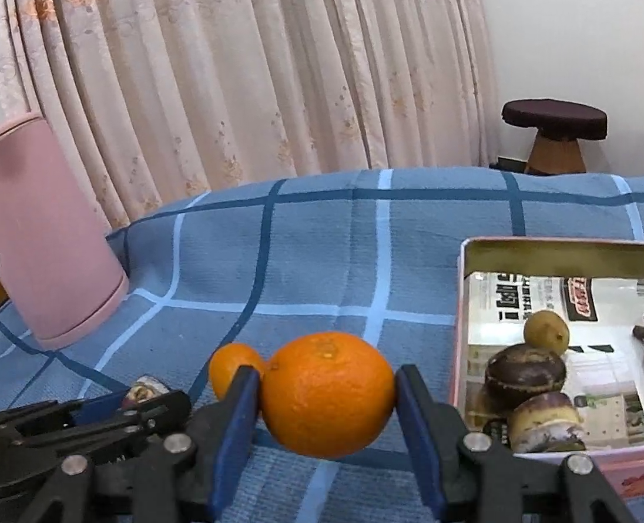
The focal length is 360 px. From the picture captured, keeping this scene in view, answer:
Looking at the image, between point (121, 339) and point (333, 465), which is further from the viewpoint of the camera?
point (121, 339)

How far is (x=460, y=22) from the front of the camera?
1.60m

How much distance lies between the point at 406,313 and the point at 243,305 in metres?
0.13

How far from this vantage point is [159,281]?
0.35m

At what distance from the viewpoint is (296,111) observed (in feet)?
3.88

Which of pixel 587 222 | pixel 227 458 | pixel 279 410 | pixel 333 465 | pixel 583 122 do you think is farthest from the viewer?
pixel 583 122

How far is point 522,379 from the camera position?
0.457 ft

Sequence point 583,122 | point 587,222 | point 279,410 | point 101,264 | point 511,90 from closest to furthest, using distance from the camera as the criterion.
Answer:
point 279,410
point 587,222
point 101,264
point 583,122
point 511,90

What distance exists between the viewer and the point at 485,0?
170.5 centimetres

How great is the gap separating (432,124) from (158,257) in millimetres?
1703

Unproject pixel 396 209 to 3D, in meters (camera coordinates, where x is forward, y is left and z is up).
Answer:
(0.274, -0.058, 0.041)

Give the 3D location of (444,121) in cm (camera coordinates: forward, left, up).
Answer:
(178.2, -66.1, 76.7)

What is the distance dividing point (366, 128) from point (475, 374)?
4.450ft

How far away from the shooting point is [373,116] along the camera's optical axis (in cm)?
136.2

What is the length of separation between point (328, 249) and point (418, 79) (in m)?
1.60

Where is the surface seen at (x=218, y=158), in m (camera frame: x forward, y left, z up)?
(1.058, 0.321, 0.321)

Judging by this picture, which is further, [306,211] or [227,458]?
[306,211]

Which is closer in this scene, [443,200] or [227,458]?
[227,458]

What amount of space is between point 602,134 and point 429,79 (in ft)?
3.15

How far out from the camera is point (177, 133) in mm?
913

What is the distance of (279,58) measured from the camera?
107.8 cm

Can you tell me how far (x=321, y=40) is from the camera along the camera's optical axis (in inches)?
43.40

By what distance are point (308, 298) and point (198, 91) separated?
0.94 metres
